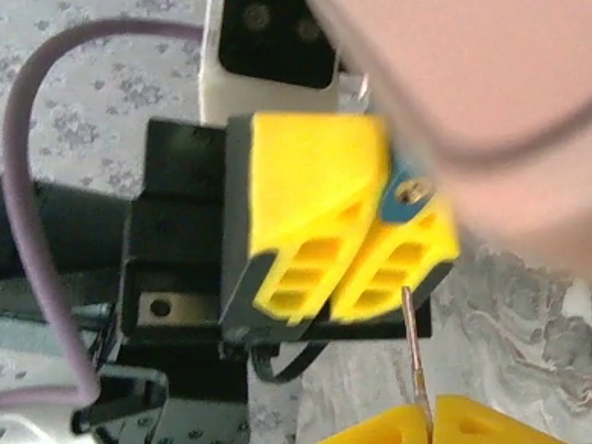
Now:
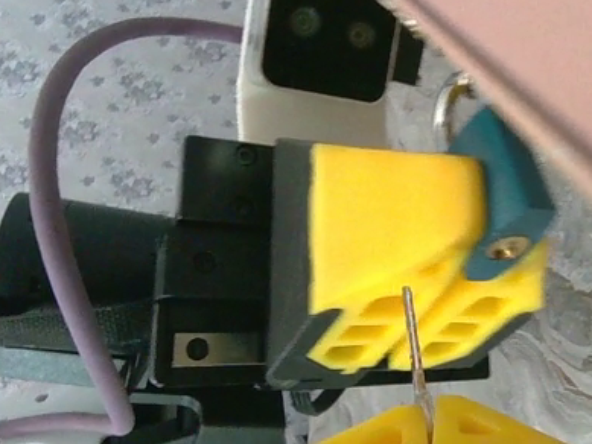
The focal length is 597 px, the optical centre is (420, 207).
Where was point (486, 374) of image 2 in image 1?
[429, 334]
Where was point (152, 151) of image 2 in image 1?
hidden
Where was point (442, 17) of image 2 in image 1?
moved
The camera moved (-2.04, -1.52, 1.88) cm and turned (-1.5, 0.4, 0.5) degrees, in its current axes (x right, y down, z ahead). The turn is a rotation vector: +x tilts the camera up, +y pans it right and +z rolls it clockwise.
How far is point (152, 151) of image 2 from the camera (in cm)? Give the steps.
Match in image 1: hidden, so can't triangulate
Depth ~ 70.7 cm
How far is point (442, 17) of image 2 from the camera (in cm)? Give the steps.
Match in image 1: it moved, so can't triangulate
Depth ~ 8.4 cm
